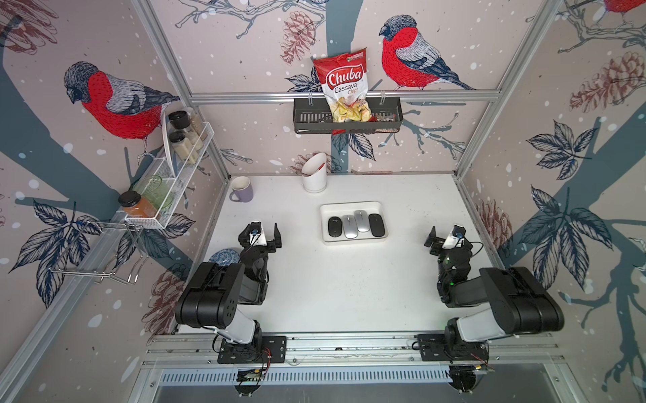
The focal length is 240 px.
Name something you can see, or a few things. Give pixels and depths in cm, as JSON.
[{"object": "green glass bowl", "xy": [150, 187], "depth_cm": 71.5}, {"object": "white slanted utensil holder", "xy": [314, 173], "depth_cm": 105.5}, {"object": "chrome wire rack", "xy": [136, 280], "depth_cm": 62.0}, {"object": "red Chuba chips bag", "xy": [343, 80], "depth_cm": 80.9}, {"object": "purple ceramic mug", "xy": [242, 189], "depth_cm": 103.6}, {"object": "orange sauce jar", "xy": [133, 204], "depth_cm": 59.6}]
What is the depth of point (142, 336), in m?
0.729
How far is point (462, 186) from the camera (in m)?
1.238
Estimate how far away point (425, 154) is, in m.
1.216
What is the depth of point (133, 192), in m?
0.608
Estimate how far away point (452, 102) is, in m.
1.017
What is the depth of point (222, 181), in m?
1.258
